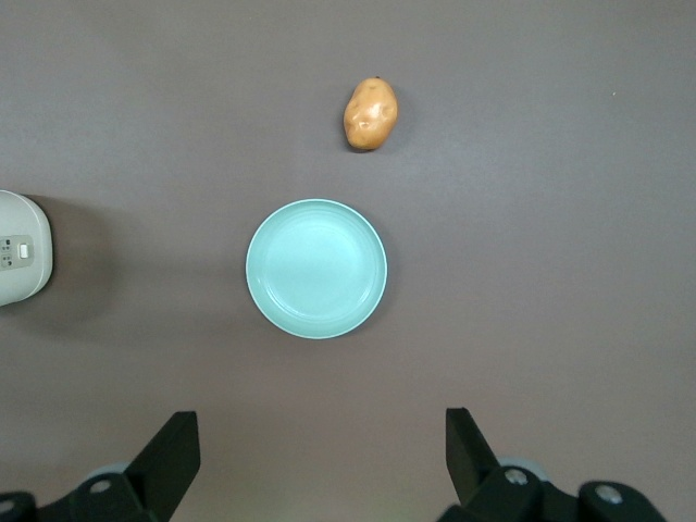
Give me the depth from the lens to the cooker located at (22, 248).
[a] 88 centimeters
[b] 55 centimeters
b
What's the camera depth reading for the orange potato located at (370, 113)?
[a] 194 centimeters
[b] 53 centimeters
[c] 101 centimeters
b
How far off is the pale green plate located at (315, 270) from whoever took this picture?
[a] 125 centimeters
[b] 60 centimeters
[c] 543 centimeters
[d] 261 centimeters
b
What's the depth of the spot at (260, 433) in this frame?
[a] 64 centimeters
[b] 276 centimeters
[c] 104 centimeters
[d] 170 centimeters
a
